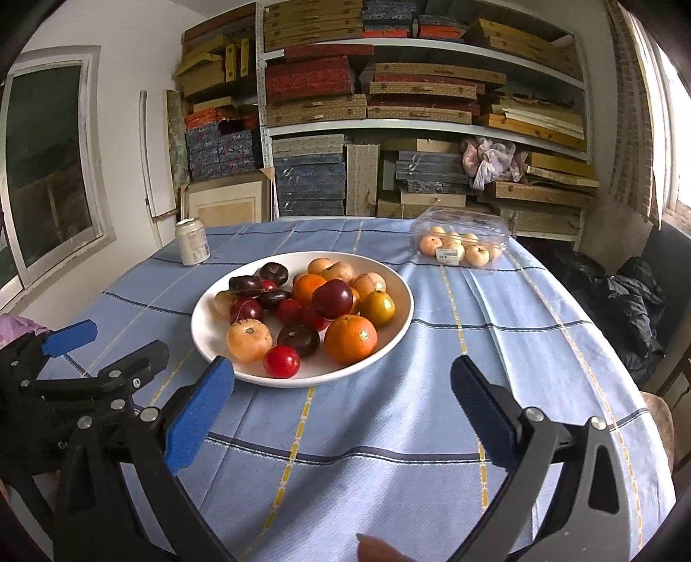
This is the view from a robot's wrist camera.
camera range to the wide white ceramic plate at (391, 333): 25.6 cm
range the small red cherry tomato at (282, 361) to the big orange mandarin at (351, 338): 6.3 cm
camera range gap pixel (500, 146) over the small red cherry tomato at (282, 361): 85.4 cm
